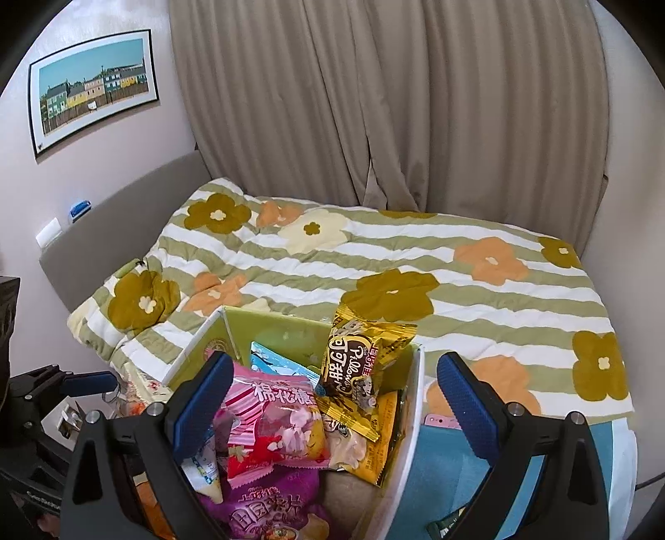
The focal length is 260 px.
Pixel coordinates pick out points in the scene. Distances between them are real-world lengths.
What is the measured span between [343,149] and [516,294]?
91.3 cm

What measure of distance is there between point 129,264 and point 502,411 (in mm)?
1052

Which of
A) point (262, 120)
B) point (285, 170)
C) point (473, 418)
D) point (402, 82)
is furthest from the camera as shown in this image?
point (285, 170)

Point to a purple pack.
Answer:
[270,511]

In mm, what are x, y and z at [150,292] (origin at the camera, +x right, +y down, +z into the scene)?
(-639, 30, 731)

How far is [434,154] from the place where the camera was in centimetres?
95.5

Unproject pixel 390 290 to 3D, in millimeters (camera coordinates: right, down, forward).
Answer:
(162, 21, 718)

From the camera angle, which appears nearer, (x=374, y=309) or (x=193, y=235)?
(x=374, y=309)

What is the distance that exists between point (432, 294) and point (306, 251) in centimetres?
46.4

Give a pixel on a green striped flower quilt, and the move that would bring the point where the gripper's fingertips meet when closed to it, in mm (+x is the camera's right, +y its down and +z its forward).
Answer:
[416,266], offset (264, -92, 656)

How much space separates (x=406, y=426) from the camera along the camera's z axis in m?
0.195

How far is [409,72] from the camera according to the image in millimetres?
718

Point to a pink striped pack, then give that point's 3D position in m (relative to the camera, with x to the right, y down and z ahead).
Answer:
(270, 420), at (-0.047, 0.103, 0.170)

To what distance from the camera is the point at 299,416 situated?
0.191 meters

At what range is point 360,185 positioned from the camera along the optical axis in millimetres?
1141

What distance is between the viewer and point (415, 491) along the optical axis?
209 mm

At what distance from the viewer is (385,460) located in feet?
0.642

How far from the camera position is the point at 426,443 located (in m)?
0.257

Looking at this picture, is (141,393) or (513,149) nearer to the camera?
(141,393)

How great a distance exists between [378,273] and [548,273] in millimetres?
642
